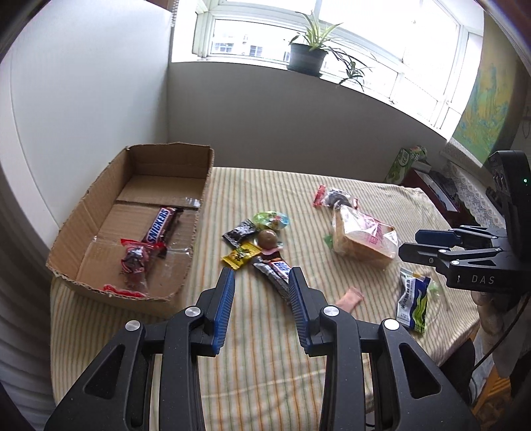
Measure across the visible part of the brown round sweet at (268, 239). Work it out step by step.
Actual span ≈ 2.6 cm
Edges: (257, 239), (277, 239)
Apparent span = 277 - 257 = 20 px
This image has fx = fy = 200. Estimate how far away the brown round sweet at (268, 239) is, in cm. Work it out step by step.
Depth = focal length · actual span / apparent span = 200 · 2.6 / 20 = 26.0 cm
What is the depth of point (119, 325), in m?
0.157
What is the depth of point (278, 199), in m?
0.344
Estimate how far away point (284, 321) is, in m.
0.201
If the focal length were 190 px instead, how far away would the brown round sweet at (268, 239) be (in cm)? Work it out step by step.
Depth = focal length · actual span / apparent span = 190 · 2.6 / 20 = 24.7 cm
